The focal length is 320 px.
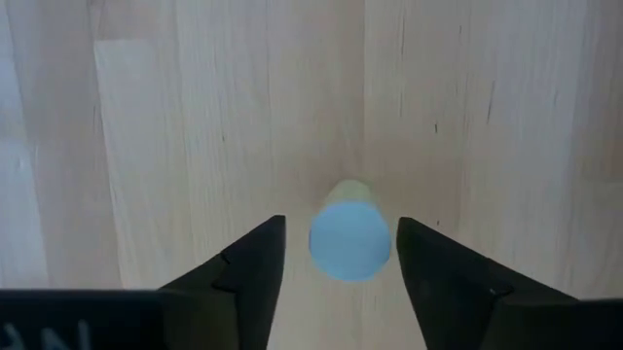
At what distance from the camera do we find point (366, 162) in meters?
0.155

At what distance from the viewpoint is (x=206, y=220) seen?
17.1 cm

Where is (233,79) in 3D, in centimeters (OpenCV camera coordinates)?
(-4.1, -5.0, 15.7)

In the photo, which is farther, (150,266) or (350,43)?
(150,266)

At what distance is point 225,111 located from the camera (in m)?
0.160

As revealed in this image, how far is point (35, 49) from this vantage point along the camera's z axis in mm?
167

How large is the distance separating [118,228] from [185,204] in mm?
45

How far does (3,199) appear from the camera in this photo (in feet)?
0.605

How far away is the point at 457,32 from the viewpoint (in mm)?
141

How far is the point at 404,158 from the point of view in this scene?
0.501 feet

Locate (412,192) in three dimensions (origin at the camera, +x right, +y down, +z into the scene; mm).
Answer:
(48, 7, 155)

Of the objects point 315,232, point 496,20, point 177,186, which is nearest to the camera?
point 315,232

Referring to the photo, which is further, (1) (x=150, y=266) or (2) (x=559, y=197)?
(1) (x=150, y=266)

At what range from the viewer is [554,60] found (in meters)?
0.138

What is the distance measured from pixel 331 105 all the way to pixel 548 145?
10.2 cm

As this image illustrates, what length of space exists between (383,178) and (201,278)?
11.0 cm

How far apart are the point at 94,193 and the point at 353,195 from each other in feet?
0.500
